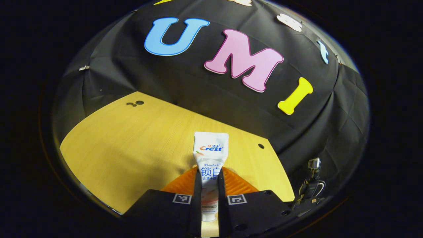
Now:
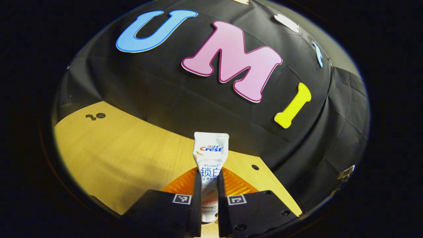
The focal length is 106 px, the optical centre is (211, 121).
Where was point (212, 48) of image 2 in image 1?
[225, 53]
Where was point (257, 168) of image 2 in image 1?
[263, 147]
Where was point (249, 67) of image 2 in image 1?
[254, 66]
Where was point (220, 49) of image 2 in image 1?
[231, 54]
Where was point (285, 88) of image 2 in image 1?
[286, 81]
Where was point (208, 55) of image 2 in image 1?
[222, 59]
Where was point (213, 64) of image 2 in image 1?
[227, 65]
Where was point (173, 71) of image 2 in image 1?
[198, 70]
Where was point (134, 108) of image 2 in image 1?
[168, 96]
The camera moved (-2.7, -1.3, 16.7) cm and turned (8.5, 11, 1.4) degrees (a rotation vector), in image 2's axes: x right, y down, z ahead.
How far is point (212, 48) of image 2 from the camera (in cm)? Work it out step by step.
Match in image 1: (225, 53)
Lens distortion: too large to triangulate
Estimated depth ≈ 29.8 cm
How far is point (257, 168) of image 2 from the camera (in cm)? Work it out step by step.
Match in image 1: (263, 147)
Lens distortion: too large to triangulate
Estimated depth ≈ 49.0 cm
